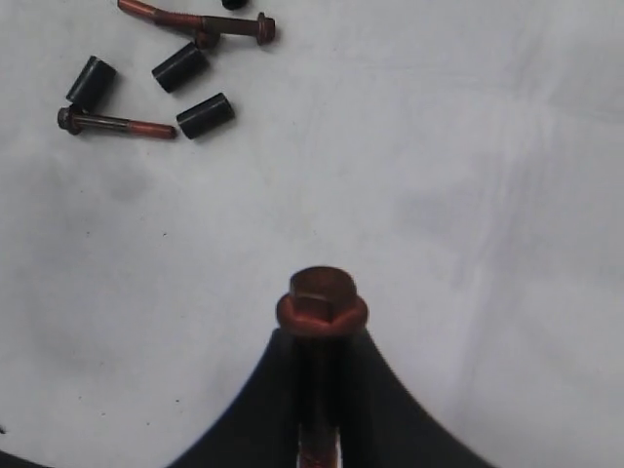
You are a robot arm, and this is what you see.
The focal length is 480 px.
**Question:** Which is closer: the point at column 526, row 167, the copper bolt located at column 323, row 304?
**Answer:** the copper bolt located at column 323, row 304

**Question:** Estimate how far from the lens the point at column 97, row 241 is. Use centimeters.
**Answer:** 32 cm

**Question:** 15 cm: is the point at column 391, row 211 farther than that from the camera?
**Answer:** yep

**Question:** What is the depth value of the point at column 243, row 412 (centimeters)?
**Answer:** 8 cm

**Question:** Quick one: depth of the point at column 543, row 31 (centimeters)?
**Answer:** 32 cm

